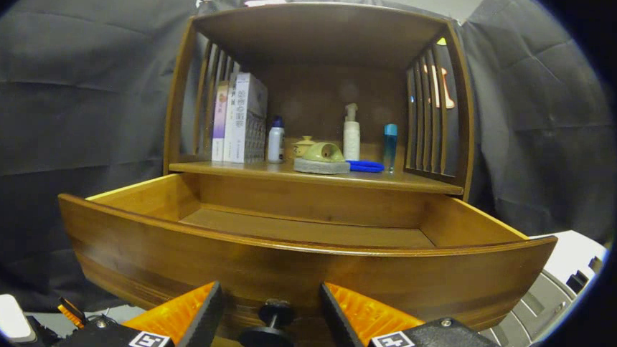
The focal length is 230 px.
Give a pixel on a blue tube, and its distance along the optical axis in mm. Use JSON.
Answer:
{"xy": [390, 144], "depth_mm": 591}

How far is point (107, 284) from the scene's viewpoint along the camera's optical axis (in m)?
0.14

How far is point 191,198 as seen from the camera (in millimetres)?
430

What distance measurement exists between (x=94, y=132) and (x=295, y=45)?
2.588ft

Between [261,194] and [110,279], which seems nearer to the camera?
[110,279]

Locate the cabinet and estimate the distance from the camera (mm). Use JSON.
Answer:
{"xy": [321, 62], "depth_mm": 655}

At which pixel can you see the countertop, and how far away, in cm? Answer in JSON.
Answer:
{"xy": [253, 170], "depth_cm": 36.8}

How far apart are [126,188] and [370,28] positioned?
58.2cm

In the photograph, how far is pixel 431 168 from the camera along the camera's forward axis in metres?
0.48

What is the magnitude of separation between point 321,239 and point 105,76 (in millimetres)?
1027

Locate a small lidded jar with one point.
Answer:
(303, 145)

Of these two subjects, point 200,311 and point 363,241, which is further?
point 363,241

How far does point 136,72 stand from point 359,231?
3.666 feet

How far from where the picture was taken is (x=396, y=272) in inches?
4.99

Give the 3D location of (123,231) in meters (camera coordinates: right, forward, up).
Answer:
(-0.137, 0.130, -0.049)

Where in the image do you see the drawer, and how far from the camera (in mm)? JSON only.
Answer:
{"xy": [303, 262], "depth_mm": 127}

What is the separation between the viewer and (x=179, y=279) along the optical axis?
0.13 m

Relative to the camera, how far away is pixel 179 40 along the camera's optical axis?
0.96 m

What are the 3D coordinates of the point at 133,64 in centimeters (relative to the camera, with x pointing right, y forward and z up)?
(-74.6, 71.7, 58.6)

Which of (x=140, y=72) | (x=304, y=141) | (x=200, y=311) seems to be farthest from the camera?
(x=140, y=72)

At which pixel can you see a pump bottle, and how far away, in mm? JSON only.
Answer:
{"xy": [351, 133], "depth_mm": 608}

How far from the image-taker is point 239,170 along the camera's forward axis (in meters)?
0.37

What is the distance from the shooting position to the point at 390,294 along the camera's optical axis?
0.424 feet
